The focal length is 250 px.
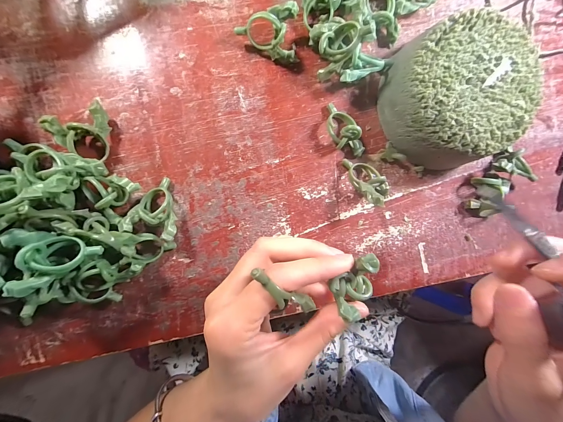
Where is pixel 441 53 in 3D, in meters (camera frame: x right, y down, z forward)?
(0.110, -0.108, 0.169)

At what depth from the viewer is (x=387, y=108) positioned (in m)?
0.198

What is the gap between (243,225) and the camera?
198 millimetres

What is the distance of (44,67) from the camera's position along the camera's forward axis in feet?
0.566

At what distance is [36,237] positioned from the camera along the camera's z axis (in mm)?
142

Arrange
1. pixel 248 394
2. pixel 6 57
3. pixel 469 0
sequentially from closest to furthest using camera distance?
1. pixel 248 394
2. pixel 6 57
3. pixel 469 0

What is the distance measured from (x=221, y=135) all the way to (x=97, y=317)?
0.168m

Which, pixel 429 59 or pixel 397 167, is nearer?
pixel 429 59

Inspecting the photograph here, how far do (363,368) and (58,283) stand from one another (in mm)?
371

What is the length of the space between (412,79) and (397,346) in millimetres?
1183

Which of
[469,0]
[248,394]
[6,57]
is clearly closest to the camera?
[248,394]

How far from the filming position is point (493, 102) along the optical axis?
0.567 feet

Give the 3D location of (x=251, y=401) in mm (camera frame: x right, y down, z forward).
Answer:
(-16, 103, 133)

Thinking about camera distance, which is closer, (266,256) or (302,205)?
(266,256)

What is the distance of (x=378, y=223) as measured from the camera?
0.705 feet

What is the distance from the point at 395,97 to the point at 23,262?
26.1cm

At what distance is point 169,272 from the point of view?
0.631ft

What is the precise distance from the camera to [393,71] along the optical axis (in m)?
0.191

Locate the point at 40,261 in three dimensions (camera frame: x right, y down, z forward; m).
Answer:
(-0.138, 0.029, 0.141)

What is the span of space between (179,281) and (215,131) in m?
0.122

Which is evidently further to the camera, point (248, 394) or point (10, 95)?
point (10, 95)

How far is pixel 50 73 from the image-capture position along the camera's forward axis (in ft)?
0.567

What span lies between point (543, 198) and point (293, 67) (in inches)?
10.49
